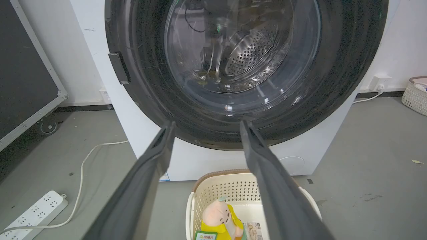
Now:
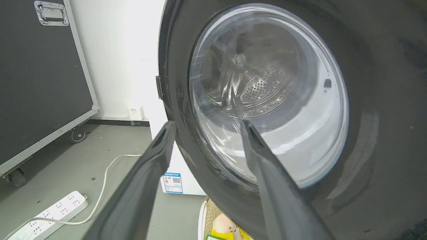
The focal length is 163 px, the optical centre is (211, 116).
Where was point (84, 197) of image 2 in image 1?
[63, 196]
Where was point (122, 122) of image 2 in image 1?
[97, 107]
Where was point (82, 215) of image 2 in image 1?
[62, 216]
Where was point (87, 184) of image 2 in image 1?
[65, 180]
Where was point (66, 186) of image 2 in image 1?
[41, 186]
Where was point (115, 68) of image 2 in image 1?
[75, 44]
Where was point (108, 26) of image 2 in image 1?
out of view
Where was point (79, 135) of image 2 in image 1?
[49, 126]
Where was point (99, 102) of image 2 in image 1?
[65, 87]
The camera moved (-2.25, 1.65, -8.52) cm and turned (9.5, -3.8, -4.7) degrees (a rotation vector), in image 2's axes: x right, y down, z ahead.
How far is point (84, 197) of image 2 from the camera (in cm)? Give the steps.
Match in image 1: (63, 196)
Lens distortion: too large to triangulate
Estimated depth: about 65.3 cm
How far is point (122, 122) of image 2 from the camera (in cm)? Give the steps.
Match in image 1: (97, 107)
Lens distortion: small
With the camera's turn undone = (97, 107) rotated by (-9.5, 3.8, 4.7) degrees = (112, 125)
Parallax in x = 112 - 122 = -10 px
Pixels from centre = 112 - 211 = -99 px
Depth = (focal length * move right - pixels from centre * move ahead) / parallax = (163 * (-2.25) - (-99) * (-8.52)) / (-10) = (-366.75 - 843.48) / (-10) = -1210.23 / (-10) = 121.0 cm
